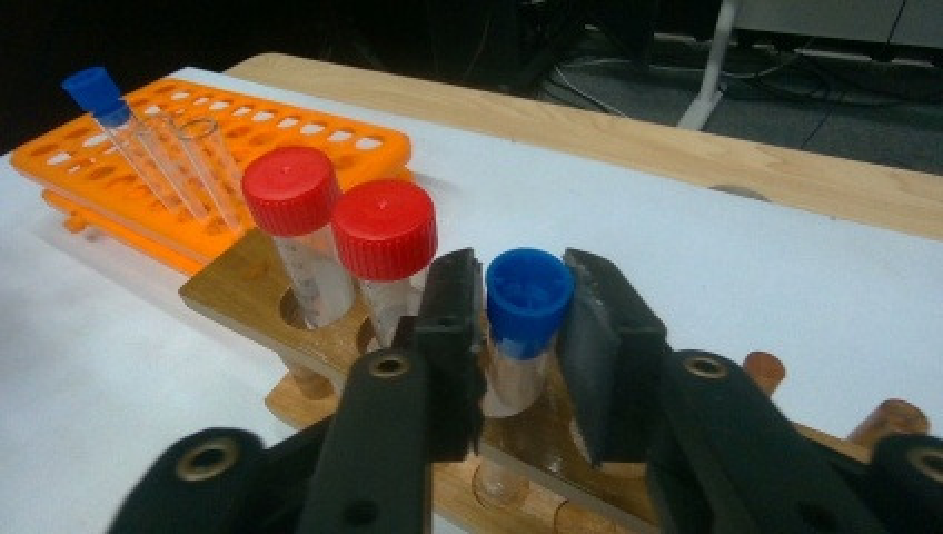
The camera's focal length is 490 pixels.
Prompt: The orange rack or the blue screw cap at x=528, y=279, farther from camera?
Response: The orange rack

Prompt: How long do you think the blue screw cap at x=528, y=279 is (m)?
Response: 0.019 m

Prompt: will need to grip the blue screw cap at x=528, y=279, how wide is it
Report lengths in m.
Response: 0.013 m

